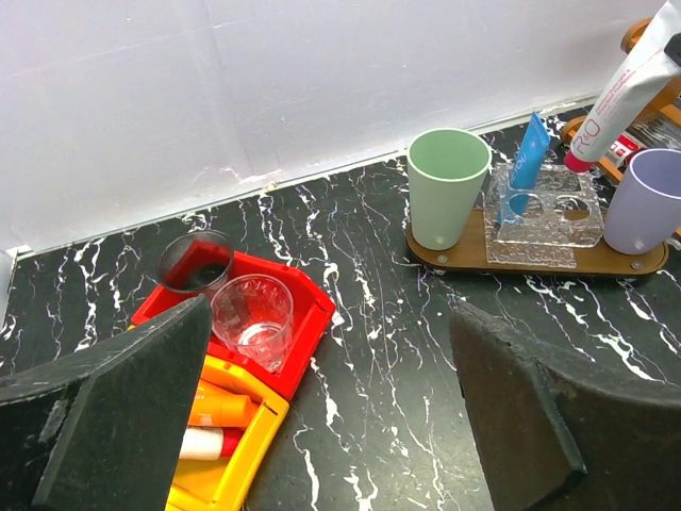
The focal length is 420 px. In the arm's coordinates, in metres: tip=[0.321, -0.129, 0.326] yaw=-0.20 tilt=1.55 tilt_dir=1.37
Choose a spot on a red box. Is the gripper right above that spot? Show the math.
Red box: at (313, 308)
Spot straight below the gripper: (354, 486)
Offset right in the picture: about -0.039 m
Offset up in the picture: about 0.170 m
Picture right, in the arm's axes = (cos(yaw), sin(yaw)) = (cos(-0.20), sin(-0.20)) = (0.980, -0.199)
Picture up, in the arm's axes = (-sin(yaw), cos(yaw)) = (0.199, 0.980)
Move = offset right * picture right + offset up * picture up = -0.039 * (0.980, -0.199) + 0.170 * (0.199, 0.980) = (-0.004, 0.174) m
Target = tip + move = (0.321, -0.129) + (-0.004, 0.174) = (0.317, 0.045) m
Length of the move = sqrt((-0.004)^2 + 0.174^2) = 0.174 m
Lined up (within 0.02 m)? 0.174 >= 0.02, so no
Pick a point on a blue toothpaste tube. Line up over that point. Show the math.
Blue toothpaste tube: at (524, 176)
Spot straight below the gripper: (354, 486)
Offset right in the picture: about 0.198 m
Offset up in the picture: about 0.278 m
Picture right, in the arm's axes = (cos(yaw), sin(yaw)) = (cos(-0.20), sin(-0.20)) = (0.980, -0.199)
Picture up, in the arm's axes = (-sin(yaw), cos(yaw)) = (0.199, 0.980)
Move = offset right * picture right + offset up * picture up = 0.198 * (0.980, -0.199) + 0.278 * (0.199, 0.980) = (0.249, 0.233) m
Target = tip + move = (0.321, -0.129) + (0.249, 0.233) = (0.570, 0.104) m
Length of the move = sqrt(0.249^2 + 0.233^2) = 0.341 m
Lined up before the move (within 0.02 m)? 0.341 >= 0.02, so no
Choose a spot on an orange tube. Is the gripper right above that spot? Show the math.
Orange tube: at (232, 410)
Spot straight below the gripper: (354, 486)
Offset right in the picture: about -0.107 m
Offset up in the picture: about 0.052 m
Picture right, in the arm's axes = (cos(yaw), sin(yaw)) = (cos(-0.20), sin(-0.20)) = (0.980, -0.199)
Picture up, in the arm's axes = (-sin(yaw), cos(yaw)) = (0.199, 0.980)
Move = offset right * picture right + offset up * picture up = -0.107 * (0.980, -0.199) + 0.052 * (0.199, 0.980) = (-0.095, 0.072) m
Target = tip + move = (0.321, -0.129) + (-0.095, 0.072) = (0.226, -0.057) m
Length of the move = sqrt((-0.095)^2 + 0.072^2) = 0.119 m
Lined up (within 0.02 m)? 0.119 >= 0.02, so no
